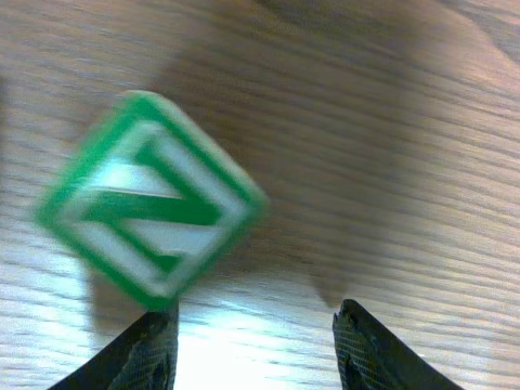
Prompt: In this picture, the green block at pixel 153,204 is left of the gripper or right?
Response: left

